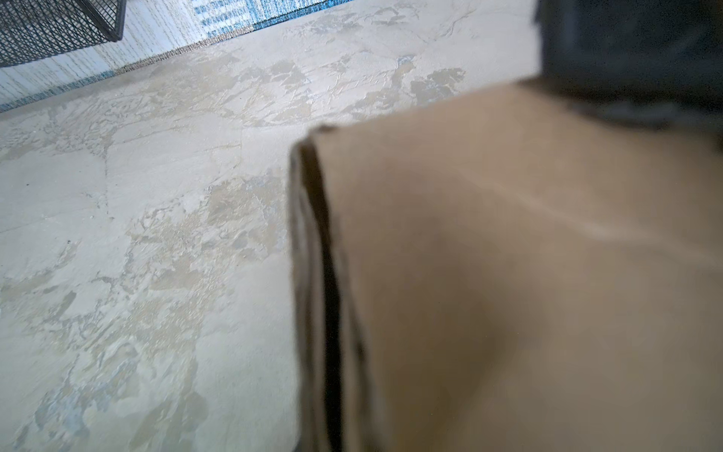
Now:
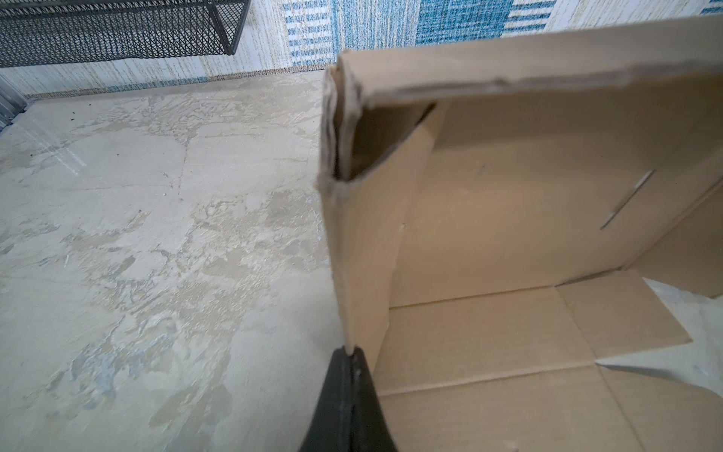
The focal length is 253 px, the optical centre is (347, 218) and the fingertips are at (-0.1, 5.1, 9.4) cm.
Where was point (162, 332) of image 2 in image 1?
[123, 359]
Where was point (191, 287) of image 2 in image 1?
[143, 307]
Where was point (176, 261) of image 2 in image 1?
[121, 285]
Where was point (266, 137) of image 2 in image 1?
[192, 127]
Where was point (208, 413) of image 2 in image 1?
[186, 421]
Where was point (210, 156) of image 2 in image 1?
[134, 163]
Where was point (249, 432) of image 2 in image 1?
[229, 426]
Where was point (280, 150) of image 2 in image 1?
[210, 139]
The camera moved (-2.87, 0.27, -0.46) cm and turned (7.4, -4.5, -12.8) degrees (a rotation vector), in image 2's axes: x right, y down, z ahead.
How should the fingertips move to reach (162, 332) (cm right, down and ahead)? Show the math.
Match in image 1: (123, 359)
Lens distortion: small
With the camera's turn undone = (123, 359) rotated by (-7.4, 4.5, 12.8) degrees = (114, 340)
Parallax in x = 114 - 162 = -48 px
Pixels from centre = 114 - 347 = -233 px
Depth = (focal length * move right - pixels from centre * move ahead) / parallax = (253 * (-2.87) - (-233) * (-0.46)) / (-48) = (-726.11 - 107.18) / (-48) = -833.29 / (-48) = 17.4 cm
Right of the camera: about -12.7 cm
Down from the camera: about 7.4 cm
Offset = (right, down, depth) - fingertips = (-12.7, 7.4, 17.4) - (-0.1, 5.1, 9.4) = (-12.6, 2.3, 8.0) cm
Between the fingers? no
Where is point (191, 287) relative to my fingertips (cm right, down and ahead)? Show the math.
Match in image 1: (143, 307)
Lens distortion: small
With the camera's turn undone = (143, 307) rotated by (-7.4, 4.5, 12.8) degrees = (149, 293)
Parallax in x = 149 - 191 = -42 px
Pixels from centre = 149 - 347 = -198 px
Depth = (focal length * move right - pixels from centre * move ahead) / parallax = (253 * (-2.87) - (-198) * (-0.46)) / (-42) = (-726.11 - 91.08) / (-42) = -817.19 / (-42) = 19.5 cm
Right of the camera: about -12.0 cm
Down from the camera: about 5.0 cm
Offset = (right, down, depth) - fingertips = (-12.0, 5.0, 19.5) - (-0.1, 5.1, 9.4) = (-11.9, -0.1, 10.1) cm
Between the fingers? no
